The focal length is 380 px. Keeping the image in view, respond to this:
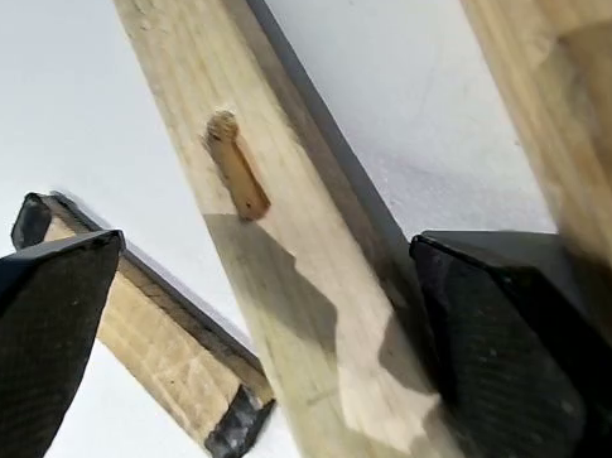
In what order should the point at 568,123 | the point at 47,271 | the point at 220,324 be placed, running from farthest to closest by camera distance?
the point at 220,324 → the point at 568,123 → the point at 47,271

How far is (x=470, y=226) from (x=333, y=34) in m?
0.067

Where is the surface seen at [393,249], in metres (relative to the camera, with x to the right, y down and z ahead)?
(0.023, 0.005, 0.102)

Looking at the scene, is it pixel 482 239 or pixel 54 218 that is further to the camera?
pixel 54 218

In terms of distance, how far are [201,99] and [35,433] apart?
0.088 metres

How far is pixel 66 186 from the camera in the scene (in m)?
0.154

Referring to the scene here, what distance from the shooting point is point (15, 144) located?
0.558 ft

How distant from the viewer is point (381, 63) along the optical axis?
0.107 meters

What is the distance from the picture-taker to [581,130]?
8.5 centimetres

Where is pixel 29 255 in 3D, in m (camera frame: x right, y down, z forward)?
(-0.051, 0.005, 0.067)

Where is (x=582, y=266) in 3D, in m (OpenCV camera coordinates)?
(0.057, 0.008, 0.084)

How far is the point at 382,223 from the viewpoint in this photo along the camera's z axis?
10.4 cm

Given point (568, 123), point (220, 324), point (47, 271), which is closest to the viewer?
point (47, 271)

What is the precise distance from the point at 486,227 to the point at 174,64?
98 mm

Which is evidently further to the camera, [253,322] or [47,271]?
[253,322]

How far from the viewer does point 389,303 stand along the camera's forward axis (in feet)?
0.284

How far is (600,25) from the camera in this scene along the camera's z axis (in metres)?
0.083

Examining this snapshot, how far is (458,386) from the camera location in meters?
0.079

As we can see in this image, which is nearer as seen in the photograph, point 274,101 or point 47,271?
point 47,271

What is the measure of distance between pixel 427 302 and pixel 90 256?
0.248ft

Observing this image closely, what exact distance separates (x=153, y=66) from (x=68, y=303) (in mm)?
80

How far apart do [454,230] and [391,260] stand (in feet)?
0.055

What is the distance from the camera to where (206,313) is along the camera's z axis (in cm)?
12.3
